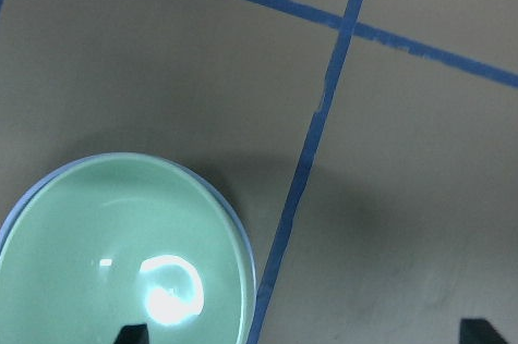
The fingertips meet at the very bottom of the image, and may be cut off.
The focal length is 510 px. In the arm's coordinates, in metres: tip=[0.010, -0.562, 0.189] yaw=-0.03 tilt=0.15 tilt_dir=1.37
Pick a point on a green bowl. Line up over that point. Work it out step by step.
Green bowl: pixel (125, 241)
Spot straight below the gripper: (274, 243)
Gap right in the picture ~ -0.101 m
Gap up in the picture ~ 0.006 m
Picture right, in the arm's axes = (cos(yaw), sin(yaw)) = (cos(-0.03), sin(-0.03)) = (1.000, -0.030)
Picture up, in the arm's axes = (-sin(yaw), cos(yaw)) = (0.030, 1.000)
Move = gap right * picture right + gap up * picture up = -0.101 * (1.000, -0.030) + 0.006 * (0.030, 1.000) = (-0.101, 0.009) m
Target = tip + move = (0.010, -0.562) + (-0.101, 0.009) = (-0.091, -0.553) m
Length of the move = sqrt((-0.101)**2 + 0.009**2) = 0.101 m
Already lined up (within 0.02 m)? 0.101 >= 0.02, so no
